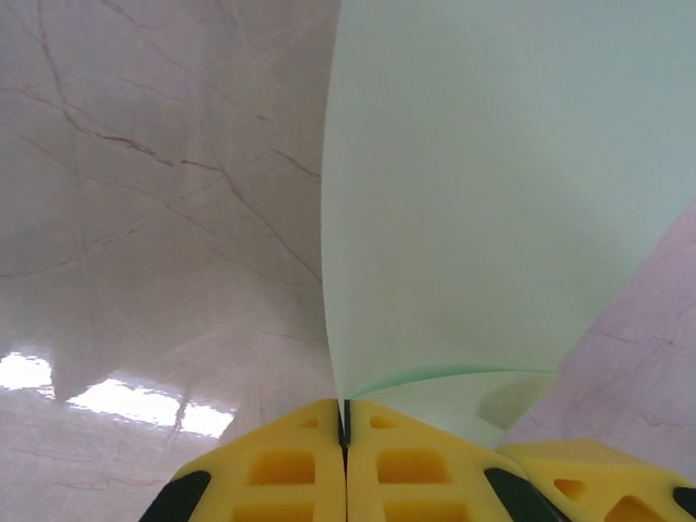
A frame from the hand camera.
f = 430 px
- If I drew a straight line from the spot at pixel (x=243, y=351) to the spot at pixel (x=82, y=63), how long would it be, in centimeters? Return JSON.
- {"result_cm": 8.3}
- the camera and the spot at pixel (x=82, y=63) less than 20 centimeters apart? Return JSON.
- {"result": true}
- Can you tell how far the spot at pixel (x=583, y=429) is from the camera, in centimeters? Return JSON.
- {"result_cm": 22.0}
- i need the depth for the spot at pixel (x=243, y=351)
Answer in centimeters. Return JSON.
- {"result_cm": 12.6}
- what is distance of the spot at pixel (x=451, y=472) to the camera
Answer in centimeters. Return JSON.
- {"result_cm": 6.3}
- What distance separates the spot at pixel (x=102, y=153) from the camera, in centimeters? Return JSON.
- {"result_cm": 10.0}
